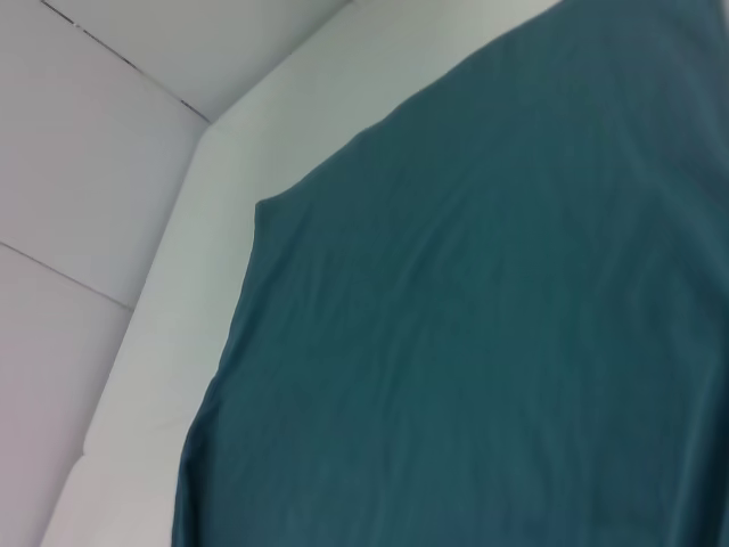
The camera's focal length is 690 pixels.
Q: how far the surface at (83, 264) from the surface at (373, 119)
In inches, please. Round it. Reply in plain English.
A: Between the surface at (83, 264) and the surface at (373, 119), the distance is 21 in.
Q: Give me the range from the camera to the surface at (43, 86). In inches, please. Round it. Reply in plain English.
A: Along the camera's viewing axis, the surface at (43, 86) is 42 in out.
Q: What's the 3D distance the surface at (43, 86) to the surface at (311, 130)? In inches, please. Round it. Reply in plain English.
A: The 3D distance between the surface at (43, 86) and the surface at (311, 130) comes to 19 in.
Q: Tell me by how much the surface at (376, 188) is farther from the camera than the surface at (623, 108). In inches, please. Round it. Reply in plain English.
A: The front-to-back separation from the surface at (623, 108) back to the surface at (376, 188) is 8 in.
